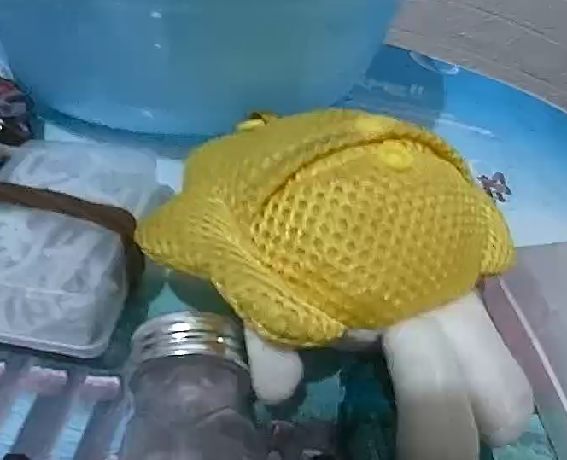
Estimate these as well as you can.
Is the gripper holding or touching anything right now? Not that can be seen
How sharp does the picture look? It looks rather soft and grainy, with fine detail smeared.
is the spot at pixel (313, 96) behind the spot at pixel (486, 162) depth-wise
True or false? False.
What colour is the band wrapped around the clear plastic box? Brown
